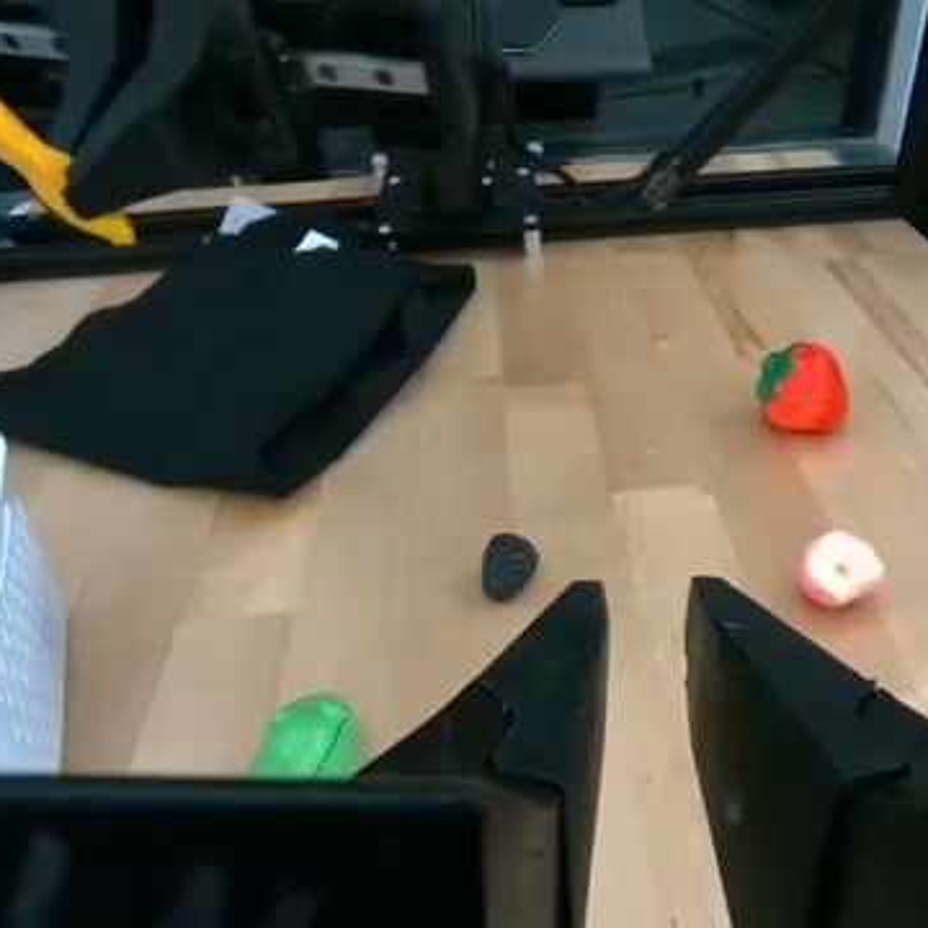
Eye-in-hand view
Question: Putting the strawberry at [802, 390] into the spot the dark berry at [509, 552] currently occupies means moving it which way in the image, right or left?
Answer: Left

Question: If the strawberry at [802, 390] were pushed sideways until it fit snugly against the dark berry, which way would it travel in the photo, left or right?
Answer: Left

